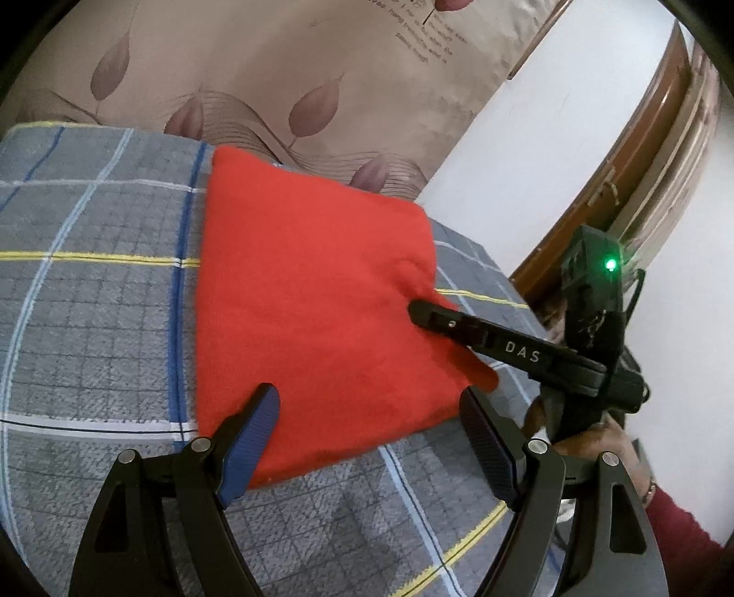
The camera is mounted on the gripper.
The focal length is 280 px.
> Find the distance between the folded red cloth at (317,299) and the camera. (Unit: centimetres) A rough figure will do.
approximately 16 cm
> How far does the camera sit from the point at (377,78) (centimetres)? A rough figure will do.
approximately 26 cm
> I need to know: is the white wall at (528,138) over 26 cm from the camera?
yes
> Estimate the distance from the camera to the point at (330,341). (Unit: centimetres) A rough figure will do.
approximately 15 cm
